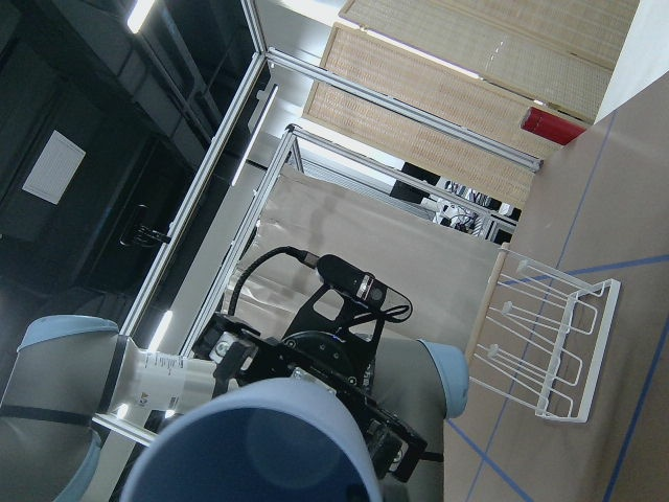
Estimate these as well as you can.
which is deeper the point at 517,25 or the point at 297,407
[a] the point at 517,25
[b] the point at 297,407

[a]

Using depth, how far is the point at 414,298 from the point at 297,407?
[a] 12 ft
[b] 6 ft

[b]

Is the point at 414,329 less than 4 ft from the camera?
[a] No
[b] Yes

[a]

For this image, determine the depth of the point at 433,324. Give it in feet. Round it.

6 ft

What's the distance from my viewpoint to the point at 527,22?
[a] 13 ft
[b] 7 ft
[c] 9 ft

[b]

